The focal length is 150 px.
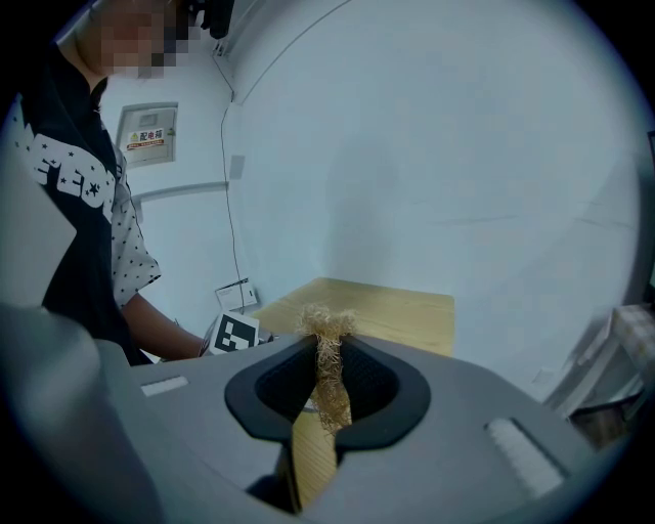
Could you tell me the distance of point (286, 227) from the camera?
836 millimetres

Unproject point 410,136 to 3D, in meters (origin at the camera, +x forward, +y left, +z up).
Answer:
(0.356, -0.244, 0.367)

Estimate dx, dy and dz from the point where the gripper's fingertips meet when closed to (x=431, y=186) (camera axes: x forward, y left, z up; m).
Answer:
(0.269, -0.303, 0.265)

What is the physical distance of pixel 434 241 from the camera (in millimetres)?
420

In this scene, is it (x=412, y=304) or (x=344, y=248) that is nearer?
(x=412, y=304)

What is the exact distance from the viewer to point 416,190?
1.340ft

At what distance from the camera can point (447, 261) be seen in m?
0.41

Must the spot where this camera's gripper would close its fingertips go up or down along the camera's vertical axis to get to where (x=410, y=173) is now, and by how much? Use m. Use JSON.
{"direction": "up", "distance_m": 0.313}

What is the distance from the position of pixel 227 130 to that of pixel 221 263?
1.09 m

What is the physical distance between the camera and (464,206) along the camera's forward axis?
335mm

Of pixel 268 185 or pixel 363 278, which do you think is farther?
pixel 268 185

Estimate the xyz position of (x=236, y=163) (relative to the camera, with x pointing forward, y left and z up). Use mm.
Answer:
(971, 705, 742)

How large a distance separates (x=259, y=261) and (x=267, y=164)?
683 millimetres

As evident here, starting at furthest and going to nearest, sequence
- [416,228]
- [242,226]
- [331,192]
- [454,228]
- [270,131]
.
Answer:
1. [242,226]
2. [270,131]
3. [331,192]
4. [416,228]
5. [454,228]

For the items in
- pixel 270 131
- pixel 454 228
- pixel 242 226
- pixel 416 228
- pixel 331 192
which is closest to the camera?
pixel 454 228

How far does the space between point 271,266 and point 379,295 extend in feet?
2.52

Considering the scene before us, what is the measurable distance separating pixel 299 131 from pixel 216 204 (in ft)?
2.87

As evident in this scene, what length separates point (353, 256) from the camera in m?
0.63

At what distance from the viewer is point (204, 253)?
1007 millimetres

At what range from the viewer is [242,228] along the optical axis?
1.18 meters

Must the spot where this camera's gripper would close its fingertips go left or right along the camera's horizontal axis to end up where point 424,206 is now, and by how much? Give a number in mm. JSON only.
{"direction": "right", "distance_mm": 292}

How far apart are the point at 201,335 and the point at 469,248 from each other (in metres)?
1.75

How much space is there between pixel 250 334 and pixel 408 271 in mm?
500

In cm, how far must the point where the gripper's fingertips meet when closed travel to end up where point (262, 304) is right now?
138.3

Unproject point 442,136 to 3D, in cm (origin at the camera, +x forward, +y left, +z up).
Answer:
(30.2, -31.6, 34.3)

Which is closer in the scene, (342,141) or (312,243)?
(342,141)

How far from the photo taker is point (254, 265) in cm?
119.4
